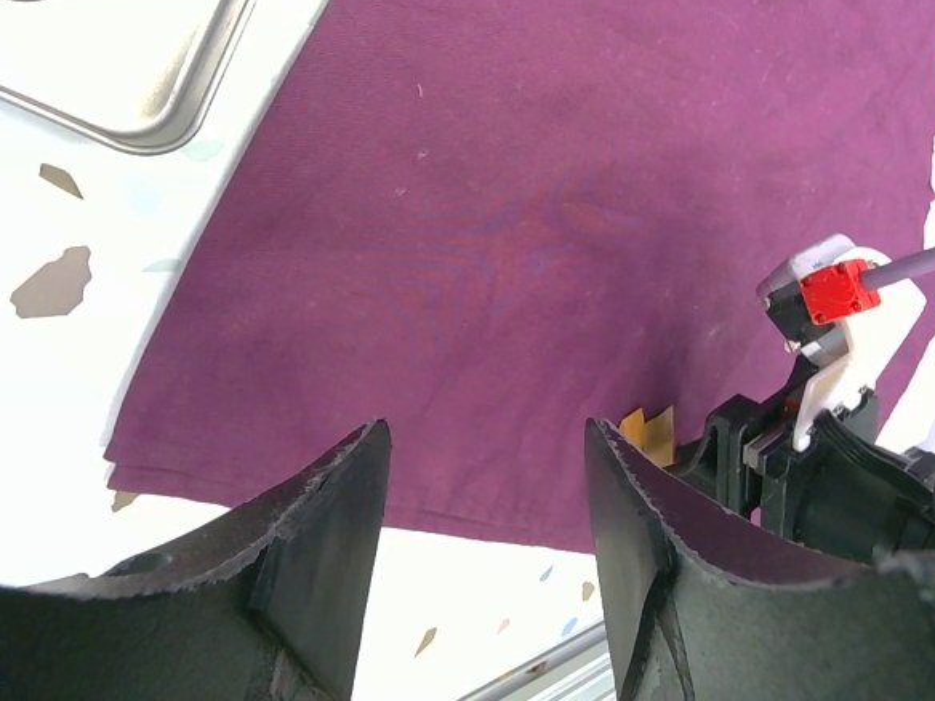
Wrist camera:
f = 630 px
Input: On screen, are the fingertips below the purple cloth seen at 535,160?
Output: Yes
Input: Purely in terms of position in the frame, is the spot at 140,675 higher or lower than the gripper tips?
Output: Lower
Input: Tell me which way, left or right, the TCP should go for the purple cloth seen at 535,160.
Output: Right
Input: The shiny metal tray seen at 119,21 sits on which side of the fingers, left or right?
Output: Left
